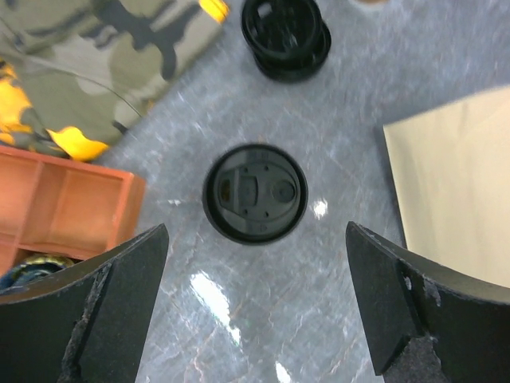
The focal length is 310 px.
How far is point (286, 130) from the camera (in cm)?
37.0
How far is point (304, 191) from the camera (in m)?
0.266
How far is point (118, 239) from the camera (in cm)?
30.4
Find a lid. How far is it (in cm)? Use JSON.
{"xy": [256, 191], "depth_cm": 25.4}
